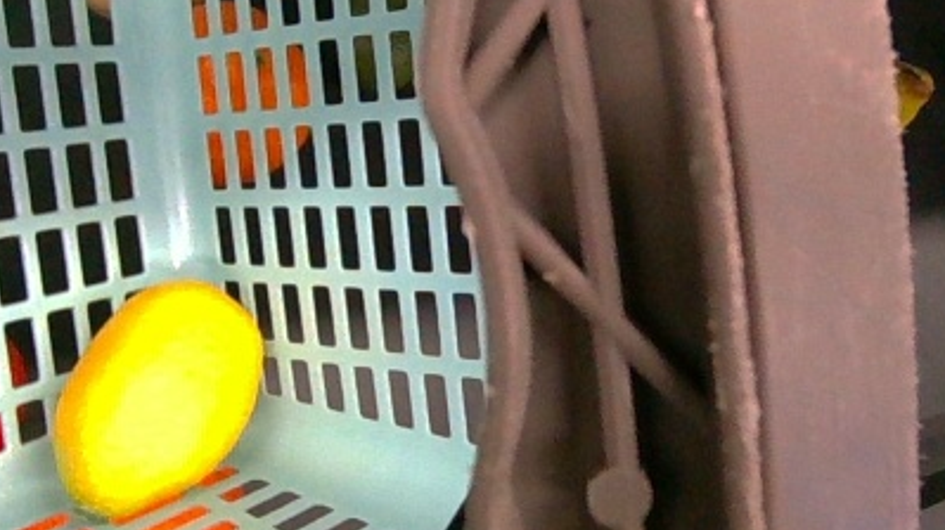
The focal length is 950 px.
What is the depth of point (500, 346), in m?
0.07
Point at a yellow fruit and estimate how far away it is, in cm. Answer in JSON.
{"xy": [162, 398], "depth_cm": 29.3}
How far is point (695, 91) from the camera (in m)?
0.06
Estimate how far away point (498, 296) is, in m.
0.07
